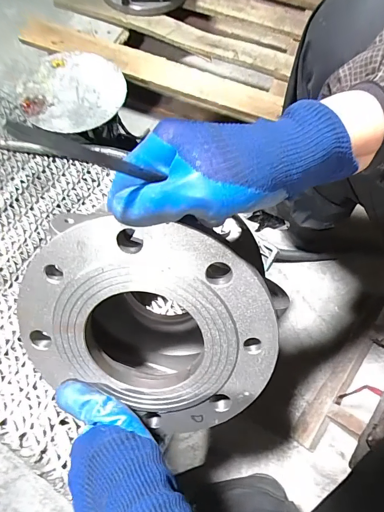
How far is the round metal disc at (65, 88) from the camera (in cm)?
51.4
